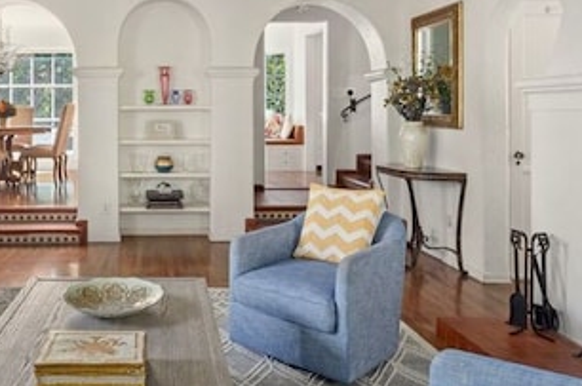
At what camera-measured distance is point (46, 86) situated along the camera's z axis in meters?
9.78

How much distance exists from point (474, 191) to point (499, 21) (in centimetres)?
125

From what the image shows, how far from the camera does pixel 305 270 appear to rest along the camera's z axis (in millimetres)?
3150

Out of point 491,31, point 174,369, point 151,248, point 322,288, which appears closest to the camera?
point 174,369

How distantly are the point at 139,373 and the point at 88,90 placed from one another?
13.9 ft

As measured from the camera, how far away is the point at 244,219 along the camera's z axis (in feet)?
19.3

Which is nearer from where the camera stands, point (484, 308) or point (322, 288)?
point (322, 288)

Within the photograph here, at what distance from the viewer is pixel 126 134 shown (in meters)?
5.93

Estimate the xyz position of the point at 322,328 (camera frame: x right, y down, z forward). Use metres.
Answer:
(0.12, 0.60, 2.90)

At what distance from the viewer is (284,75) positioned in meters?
10.6

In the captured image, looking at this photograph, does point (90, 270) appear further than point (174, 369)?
Yes

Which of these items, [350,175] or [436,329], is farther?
[350,175]

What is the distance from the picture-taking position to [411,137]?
5164 mm

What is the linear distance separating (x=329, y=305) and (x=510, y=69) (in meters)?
2.68

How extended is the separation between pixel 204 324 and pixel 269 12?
4007mm

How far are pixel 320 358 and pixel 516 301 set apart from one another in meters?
1.10

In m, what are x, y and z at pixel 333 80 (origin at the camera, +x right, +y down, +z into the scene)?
(0.56, -1.55, 8.24)

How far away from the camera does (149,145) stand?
19.6 feet

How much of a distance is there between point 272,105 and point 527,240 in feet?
24.1

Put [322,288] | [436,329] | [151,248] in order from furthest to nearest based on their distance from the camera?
[151,248] → [436,329] → [322,288]

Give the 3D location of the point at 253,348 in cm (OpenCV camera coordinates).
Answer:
(-21, 79, 322)

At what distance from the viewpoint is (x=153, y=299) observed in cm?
236

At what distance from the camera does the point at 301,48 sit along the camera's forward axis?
958 centimetres
